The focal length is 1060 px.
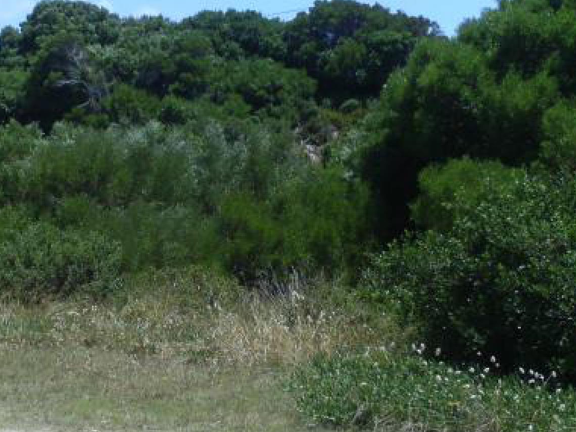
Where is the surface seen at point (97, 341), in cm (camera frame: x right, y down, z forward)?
(-263, 174, 1442)

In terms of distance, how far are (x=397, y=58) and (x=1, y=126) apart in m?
16.9

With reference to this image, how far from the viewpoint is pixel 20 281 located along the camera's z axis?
1744 cm

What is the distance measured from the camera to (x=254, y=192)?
803 inches

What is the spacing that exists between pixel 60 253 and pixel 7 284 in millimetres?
1062

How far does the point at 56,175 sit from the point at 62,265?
4372 mm

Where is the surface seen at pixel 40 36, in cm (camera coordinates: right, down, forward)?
(-1294, -941, 5473)

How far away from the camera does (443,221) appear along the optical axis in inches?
569

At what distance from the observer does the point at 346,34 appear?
1585 inches

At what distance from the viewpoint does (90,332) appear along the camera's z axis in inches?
581

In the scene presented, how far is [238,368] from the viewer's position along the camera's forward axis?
12371mm

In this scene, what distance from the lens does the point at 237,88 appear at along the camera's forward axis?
3744cm

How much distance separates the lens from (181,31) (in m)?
48.8

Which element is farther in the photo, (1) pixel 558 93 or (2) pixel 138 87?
(2) pixel 138 87

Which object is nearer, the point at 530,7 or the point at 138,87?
the point at 530,7

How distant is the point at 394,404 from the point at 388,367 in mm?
1167

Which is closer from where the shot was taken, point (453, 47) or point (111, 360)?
point (111, 360)

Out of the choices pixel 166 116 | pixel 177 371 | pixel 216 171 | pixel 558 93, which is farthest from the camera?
pixel 166 116

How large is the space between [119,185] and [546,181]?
11136 mm

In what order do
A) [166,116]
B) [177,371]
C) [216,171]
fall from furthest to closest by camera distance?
[166,116] → [216,171] → [177,371]

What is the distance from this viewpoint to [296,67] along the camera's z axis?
40455 millimetres

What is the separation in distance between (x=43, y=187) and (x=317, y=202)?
6.94 meters

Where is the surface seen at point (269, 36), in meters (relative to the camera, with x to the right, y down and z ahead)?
(-0.79, -7.36, 43.70)
